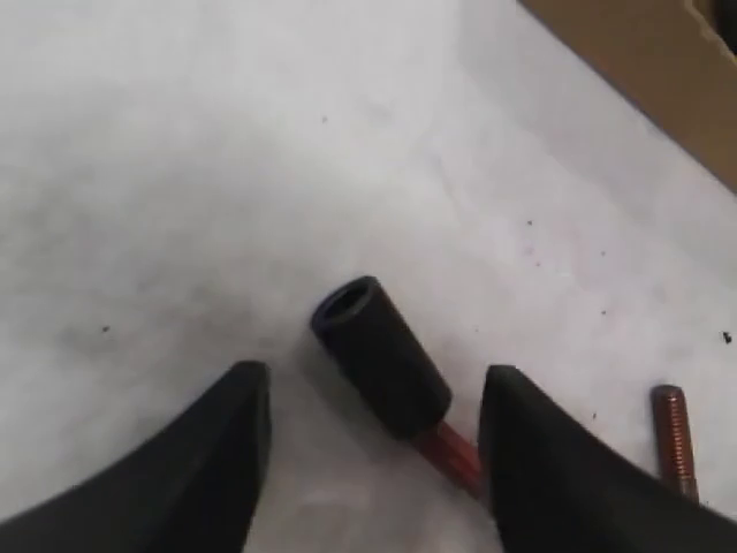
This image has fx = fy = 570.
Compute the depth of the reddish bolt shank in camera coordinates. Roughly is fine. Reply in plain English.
The reddish bolt shank is at a depth of 140 mm.

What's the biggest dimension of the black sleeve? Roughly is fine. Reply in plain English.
The longest side of the black sleeve is approximately 36 mm.

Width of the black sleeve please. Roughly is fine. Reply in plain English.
Width-wise, the black sleeve comes in at 17 mm.

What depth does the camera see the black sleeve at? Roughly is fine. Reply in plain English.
The black sleeve sits 118 mm from the camera.

